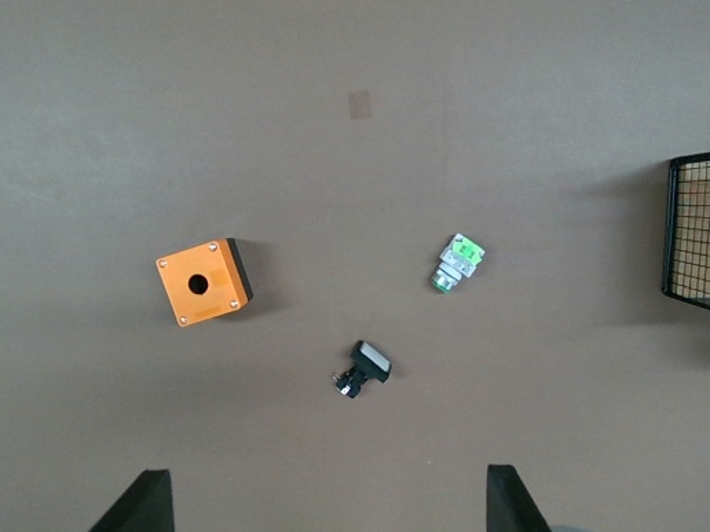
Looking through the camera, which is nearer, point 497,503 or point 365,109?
point 497,503

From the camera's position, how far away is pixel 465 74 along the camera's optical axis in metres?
0.589

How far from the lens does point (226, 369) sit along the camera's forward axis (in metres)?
0.643

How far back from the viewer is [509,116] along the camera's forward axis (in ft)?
1.945

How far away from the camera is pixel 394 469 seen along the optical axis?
652mm

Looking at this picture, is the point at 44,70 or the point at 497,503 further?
the point at 44,70

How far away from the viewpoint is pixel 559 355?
62.6cm

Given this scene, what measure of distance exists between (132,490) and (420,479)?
0.574 meters

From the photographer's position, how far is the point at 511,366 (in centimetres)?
63.0

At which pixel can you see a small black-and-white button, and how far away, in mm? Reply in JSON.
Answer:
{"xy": [365, 366], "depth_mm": 603}

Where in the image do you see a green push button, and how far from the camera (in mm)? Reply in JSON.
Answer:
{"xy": [461, 263], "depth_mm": 589}

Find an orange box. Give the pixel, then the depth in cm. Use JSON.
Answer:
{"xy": [204, 283], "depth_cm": 57.1}

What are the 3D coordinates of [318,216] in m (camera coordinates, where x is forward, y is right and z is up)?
(0.615, -0.041, 0.057)

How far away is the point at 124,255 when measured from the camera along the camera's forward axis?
630 millimetres

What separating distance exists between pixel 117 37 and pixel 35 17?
3.68 inches

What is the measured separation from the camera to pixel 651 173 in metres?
0.595

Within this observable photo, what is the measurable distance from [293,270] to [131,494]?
1.621 ft

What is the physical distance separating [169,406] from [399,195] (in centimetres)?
37.7

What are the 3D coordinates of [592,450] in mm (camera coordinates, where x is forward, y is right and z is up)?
(639, 291, -226)
